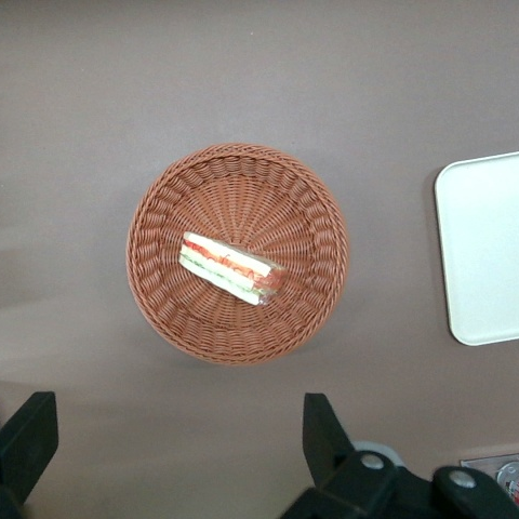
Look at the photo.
**Tell me the sideways offset of the single sandwich relative to the end effector. In centimeters, please.**
Right: 3.5 cm

**How far does the TCP still need to travel forward to reach the level of the single sandwich? In centimeters, please.**
Approximately 35.1 cm

